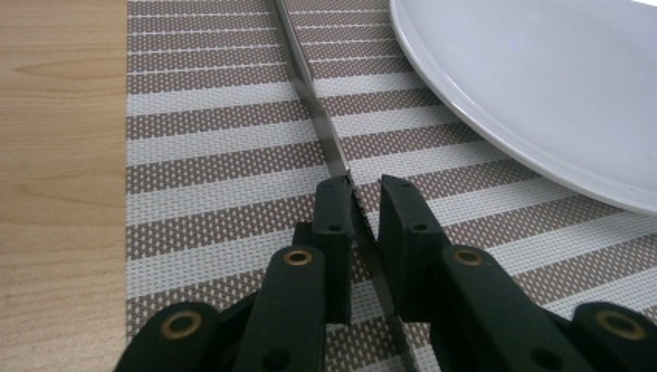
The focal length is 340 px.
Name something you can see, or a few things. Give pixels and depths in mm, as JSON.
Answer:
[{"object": "knife", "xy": [312, 96], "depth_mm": 140}, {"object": "striped placemat", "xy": [217, 155], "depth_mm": 121}]

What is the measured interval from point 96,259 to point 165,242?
19mm

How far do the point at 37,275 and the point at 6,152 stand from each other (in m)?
0.05

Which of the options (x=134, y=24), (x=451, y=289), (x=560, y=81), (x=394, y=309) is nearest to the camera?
(x=451, y=289)

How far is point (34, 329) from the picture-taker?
0.09 metres

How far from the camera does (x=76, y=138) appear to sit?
116 millimetres

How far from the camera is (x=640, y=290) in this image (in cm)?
12.0

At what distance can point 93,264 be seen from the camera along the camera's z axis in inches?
3.78

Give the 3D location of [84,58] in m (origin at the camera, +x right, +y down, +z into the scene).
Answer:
(-0.100, -0.052, 0.136)

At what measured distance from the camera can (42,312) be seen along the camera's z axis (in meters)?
0.09

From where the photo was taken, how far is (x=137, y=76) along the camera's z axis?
0.14 meters

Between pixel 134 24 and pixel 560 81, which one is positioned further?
pixel 560 81

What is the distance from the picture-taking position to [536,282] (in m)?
0.12

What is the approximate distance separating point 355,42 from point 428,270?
131 mm

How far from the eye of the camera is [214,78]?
0.462ft

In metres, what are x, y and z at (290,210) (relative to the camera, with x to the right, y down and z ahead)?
(-0.013, 0.008, 0.114)

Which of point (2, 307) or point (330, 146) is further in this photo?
point (330, 146)

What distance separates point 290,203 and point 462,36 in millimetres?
135
